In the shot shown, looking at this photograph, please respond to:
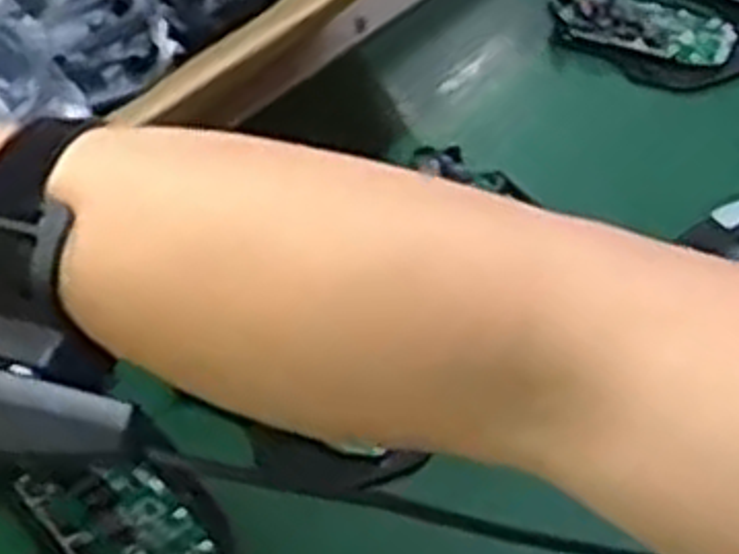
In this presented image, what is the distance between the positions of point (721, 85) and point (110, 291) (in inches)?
17.17

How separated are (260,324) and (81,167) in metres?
0.07

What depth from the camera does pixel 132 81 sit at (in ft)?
2.02

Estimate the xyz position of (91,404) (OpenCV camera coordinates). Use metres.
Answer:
(-0.081, 0.037, 0.404)

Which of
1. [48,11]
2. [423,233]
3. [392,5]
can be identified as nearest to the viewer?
[423,233]

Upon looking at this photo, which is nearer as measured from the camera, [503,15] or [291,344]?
[291,344]

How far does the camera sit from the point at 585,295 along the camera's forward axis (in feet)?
1.13

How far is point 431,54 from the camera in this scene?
2.900 ft

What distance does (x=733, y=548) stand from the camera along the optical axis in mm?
326

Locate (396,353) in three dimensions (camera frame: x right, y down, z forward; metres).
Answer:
(0.007, 0.021, 0.368)

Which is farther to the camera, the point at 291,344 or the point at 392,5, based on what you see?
the point at 392,5

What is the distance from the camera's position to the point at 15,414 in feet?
1.33

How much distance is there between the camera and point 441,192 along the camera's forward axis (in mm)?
372

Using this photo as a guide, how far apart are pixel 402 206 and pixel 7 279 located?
117 millimetres

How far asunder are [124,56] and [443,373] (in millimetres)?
318

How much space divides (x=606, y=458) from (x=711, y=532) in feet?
0.11

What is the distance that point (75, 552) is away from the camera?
53.0 cm

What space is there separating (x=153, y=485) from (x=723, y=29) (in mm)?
405

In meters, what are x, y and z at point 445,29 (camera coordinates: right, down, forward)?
(0.050, -0.163, 0.888)

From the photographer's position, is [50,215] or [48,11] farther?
[48,11]

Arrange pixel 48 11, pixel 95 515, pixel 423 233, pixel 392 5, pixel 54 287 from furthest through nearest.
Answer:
pixel 392 5 > pixel 48 11 > pixel 95 515 > pixel 54 287 > pixel 423 233

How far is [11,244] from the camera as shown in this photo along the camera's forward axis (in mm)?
390

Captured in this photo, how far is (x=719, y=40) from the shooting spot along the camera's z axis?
73.1 centimetres
